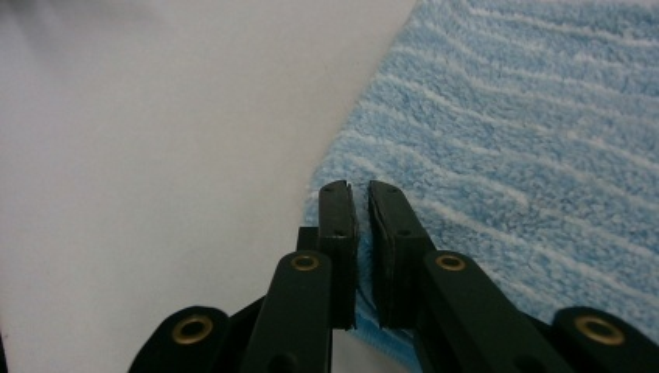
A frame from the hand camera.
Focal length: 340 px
Question: Distance between the point at column 359, row 184 and the towel at column 527, row 156 please
Answer: 5.5 cm

Question: How far does the towel at column 527, row 156 lie from the point of view of this shot?
Answer: 10.9 cm

Question: If you measured straight from the point at column 109, row 90 to the point at column 227, row 132 with a ruler, what would you get?
Answer: 7.7 cm

Question: how far away is the point at column 109, row 90 from the camera in this shot
Answer: 17.6 cm

